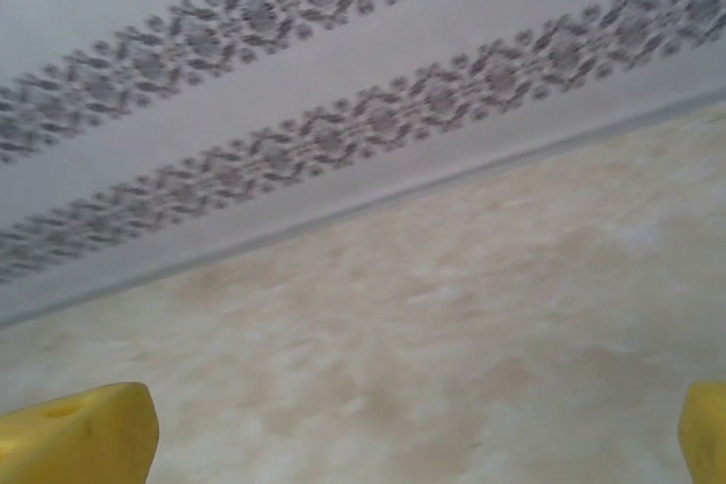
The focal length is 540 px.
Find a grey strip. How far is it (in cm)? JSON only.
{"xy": [719, 0], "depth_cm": 45.1}
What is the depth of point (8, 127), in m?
0.536
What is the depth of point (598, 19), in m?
0.463
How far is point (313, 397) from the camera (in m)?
0.383
